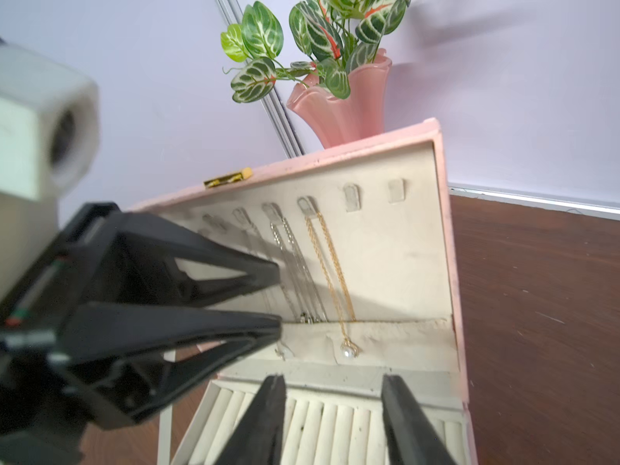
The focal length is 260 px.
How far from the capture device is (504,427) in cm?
21.6

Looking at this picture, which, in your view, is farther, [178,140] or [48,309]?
[178,140]

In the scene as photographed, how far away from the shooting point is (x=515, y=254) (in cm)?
32.6

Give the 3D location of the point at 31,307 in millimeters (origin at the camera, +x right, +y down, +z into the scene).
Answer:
(-108, 27, 105)

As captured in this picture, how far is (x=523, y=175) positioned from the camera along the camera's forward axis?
0.360 metres

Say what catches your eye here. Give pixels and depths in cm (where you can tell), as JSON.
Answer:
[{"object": "bead", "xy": [347, 352], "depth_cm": 20.4}, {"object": "silver chains", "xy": [291, 258]}, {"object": "chain", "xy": [339, 274]}]

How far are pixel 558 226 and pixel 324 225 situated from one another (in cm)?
36.3

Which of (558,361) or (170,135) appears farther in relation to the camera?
(170,135)

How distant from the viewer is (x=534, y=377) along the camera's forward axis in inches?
9.12

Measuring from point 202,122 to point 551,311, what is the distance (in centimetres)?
67.2

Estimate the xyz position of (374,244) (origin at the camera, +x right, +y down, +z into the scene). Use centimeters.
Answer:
(3.9, 0.7, 15.3)

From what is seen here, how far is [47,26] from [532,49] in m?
0.676

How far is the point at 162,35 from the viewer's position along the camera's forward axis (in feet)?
1.687

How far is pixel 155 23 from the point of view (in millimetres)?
504

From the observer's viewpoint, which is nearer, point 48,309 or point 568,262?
point 48,309

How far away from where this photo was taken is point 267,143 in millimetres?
714

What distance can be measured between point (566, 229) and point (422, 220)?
1.080 ft

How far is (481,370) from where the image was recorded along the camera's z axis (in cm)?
25.2
